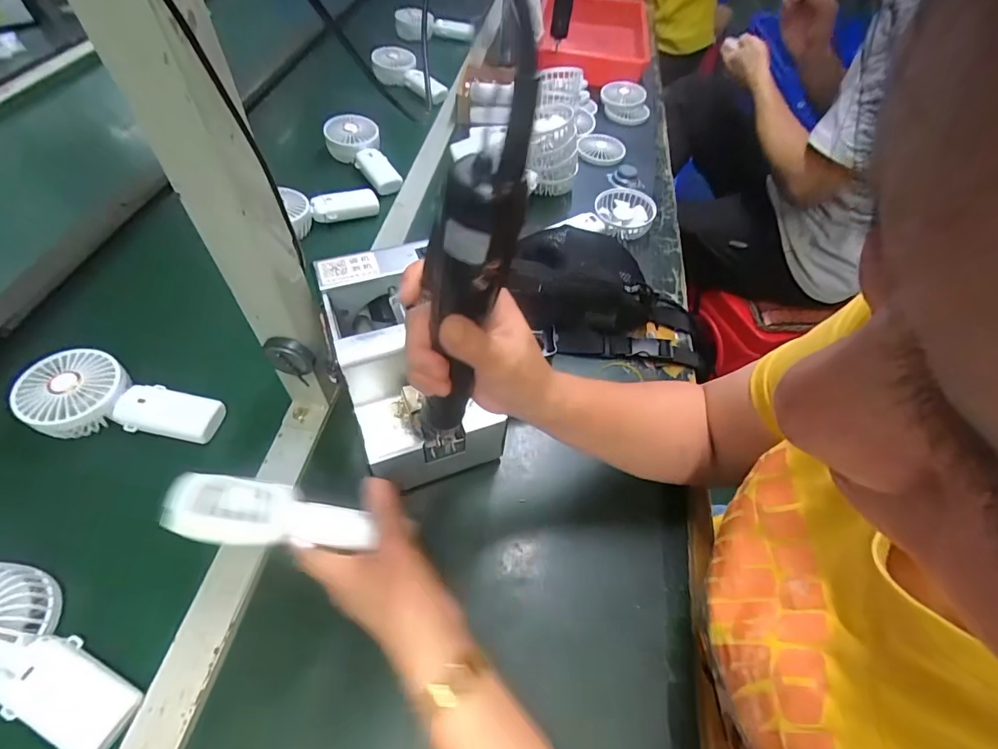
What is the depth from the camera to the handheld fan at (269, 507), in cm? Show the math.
Edges: (162, 506), (374, 524)
Actual span across the line of sight ≈ 16.2 cm
Span in pixels = √((374 - 162)² + (524 - 506)²) = 213 px
Focal length ≈ 460 px
Distance = focal length · actual span / span in pixels = 460 · 16.2 / 213 = 35.0 cm
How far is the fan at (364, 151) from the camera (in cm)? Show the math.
Edges: (344, 114), (382, 196)
Actual span across the line of sight ≈ 15.3 cm
Span in pixels = √((382 - 344)² + (196 - 114)²) = 90 px
Distance = focal length · actual span / span in pixels = 460 · 15.3 / 90 = 78.2 cm
